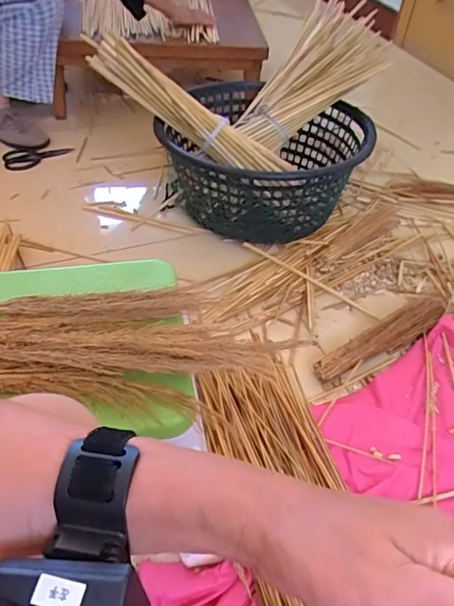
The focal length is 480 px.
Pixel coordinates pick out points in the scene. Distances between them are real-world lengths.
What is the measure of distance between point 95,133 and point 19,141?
0.765 feet

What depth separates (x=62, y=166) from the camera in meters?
1.426

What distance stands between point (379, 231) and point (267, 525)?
3.459 feet

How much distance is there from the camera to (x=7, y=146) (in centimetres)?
140.0

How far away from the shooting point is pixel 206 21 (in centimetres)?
140.0

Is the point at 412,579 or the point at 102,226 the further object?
the point at 102,226

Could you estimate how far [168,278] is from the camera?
0.591 metres

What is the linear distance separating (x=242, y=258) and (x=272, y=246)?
7.6cm

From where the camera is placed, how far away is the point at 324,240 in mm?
1136

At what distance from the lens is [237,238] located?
112.8cm

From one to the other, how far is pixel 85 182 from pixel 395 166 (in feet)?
3.008

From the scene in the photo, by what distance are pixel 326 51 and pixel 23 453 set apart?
1.184 metres

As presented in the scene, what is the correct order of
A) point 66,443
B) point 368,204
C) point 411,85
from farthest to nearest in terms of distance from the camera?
point 411,85 → point 368,204 → point 66,443

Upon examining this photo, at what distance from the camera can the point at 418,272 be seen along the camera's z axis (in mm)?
1095

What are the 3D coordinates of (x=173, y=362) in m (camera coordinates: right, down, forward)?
(-0.052, 0.057, 0.456)

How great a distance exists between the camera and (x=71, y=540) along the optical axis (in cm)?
22.7

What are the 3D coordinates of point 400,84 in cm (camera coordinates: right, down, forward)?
(61.7, -77.5, 168.7)

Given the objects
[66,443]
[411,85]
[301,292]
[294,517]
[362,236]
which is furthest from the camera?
[411,85]

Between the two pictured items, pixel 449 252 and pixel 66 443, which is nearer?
pixel 66 443

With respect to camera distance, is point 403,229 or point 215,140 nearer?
point 215,140

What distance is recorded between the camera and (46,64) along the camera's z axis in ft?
4.319

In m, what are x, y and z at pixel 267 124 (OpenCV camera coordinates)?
(0.097, -0.429, 1.140)

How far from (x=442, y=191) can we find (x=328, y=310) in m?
0.567
